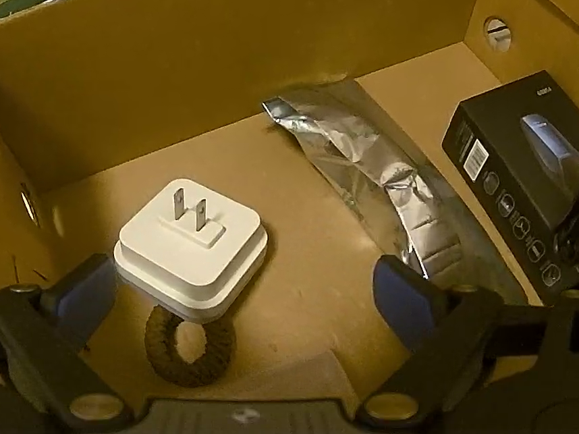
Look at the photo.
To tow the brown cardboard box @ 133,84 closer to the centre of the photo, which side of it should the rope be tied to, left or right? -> right
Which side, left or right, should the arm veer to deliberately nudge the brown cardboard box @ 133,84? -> left
